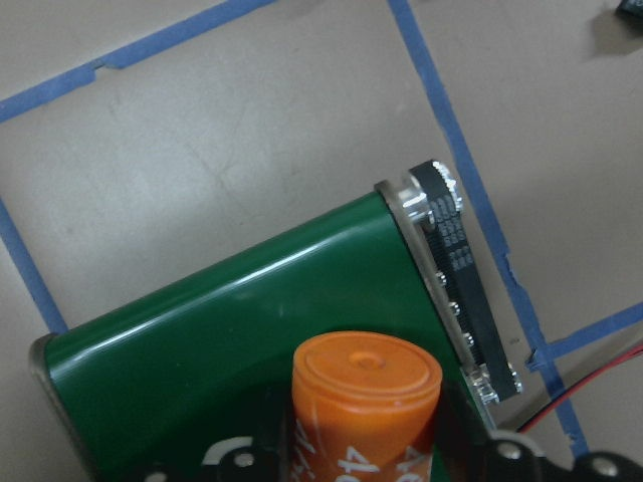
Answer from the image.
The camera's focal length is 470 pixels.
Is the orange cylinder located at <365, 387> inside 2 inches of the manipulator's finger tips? Yes
